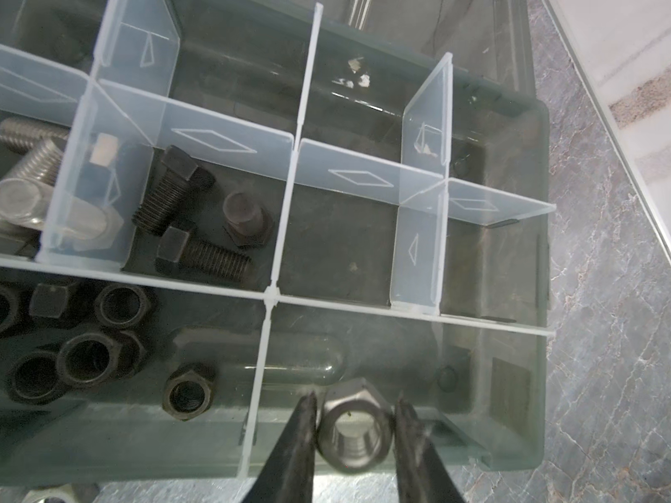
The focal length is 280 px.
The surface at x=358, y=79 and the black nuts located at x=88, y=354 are 18.8cm apart.
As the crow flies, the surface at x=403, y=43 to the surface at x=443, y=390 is 23.1cm.
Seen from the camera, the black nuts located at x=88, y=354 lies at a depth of 12.9cm.
